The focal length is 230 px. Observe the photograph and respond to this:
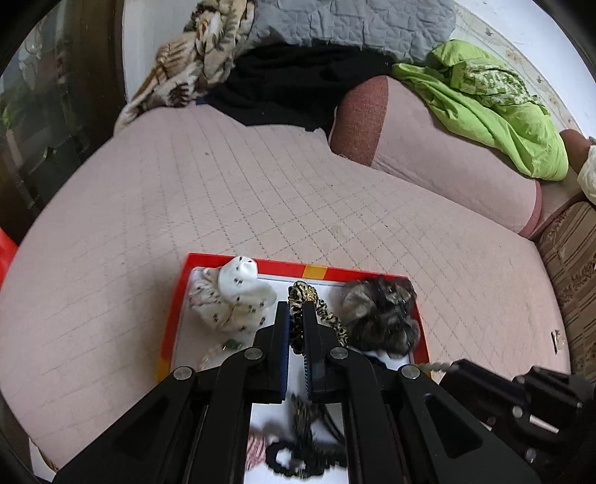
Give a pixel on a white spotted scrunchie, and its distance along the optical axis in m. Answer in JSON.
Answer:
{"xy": [234, 298], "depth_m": 0.187}

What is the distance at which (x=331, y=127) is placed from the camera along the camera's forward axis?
0.52m

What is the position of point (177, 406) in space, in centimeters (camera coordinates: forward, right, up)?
(4.8, -3.4, -4.6)

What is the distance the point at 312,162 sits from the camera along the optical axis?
428mm

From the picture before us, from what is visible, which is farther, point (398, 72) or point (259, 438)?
point (398, 72)

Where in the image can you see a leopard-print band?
(324,317)

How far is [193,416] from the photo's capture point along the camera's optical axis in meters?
0.05

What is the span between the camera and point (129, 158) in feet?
1.13

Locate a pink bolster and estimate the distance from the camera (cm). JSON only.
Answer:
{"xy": [428, 148], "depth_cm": 44.2}

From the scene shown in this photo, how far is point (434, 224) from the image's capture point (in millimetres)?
399

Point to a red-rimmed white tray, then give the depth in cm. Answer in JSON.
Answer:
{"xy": [174, 319], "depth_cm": 18.9}

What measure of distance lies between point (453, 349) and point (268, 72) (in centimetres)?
66.1

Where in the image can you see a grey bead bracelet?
(432, 366)

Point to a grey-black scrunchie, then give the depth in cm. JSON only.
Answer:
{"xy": [379, 317], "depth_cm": 19.9}

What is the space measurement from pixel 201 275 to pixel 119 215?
19.3 cm

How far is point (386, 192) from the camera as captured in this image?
0.43 metres

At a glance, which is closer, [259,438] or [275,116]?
[259,438]

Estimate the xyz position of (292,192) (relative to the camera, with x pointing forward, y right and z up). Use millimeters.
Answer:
(361, -7, 91)

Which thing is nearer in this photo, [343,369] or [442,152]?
[343,369]

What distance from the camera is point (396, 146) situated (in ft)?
1.50

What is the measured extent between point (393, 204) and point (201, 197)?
0.34 metres

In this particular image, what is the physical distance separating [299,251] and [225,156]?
0.768ft

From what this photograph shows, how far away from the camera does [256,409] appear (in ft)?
0.55
